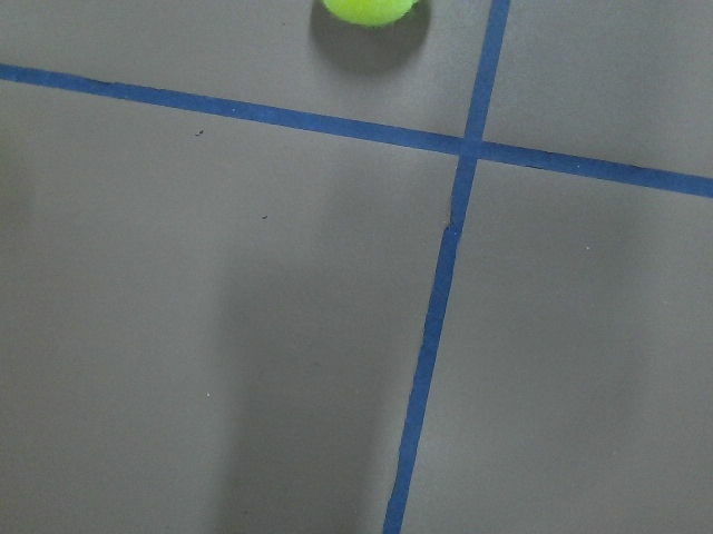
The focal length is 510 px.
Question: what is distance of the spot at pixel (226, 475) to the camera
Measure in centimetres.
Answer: 31.1 cm

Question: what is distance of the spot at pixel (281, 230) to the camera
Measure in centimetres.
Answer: 30.5 cm

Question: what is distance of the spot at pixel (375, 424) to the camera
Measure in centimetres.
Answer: 29.9 cm

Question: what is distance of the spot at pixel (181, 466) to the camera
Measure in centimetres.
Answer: 31.5 cm

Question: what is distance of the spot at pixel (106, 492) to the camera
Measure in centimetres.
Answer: 32.2 cm

